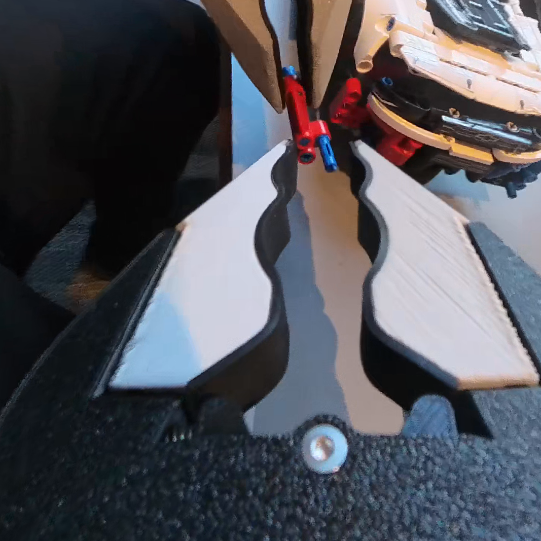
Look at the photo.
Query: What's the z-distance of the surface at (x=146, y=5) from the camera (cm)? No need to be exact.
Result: About 32 centimeters.
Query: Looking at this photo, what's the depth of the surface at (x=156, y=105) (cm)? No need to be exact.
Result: The surface at (x=156, y=105) sits about 33 centimeters away.
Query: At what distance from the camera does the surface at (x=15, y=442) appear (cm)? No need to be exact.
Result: It's roughly 7 centimeters from the lens.
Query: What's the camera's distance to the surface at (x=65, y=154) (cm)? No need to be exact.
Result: Its depth is about 31 centimeters.
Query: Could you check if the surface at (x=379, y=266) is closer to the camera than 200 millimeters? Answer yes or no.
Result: yes
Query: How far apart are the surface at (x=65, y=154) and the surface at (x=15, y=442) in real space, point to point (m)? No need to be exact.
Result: It's about 0.29 meters.
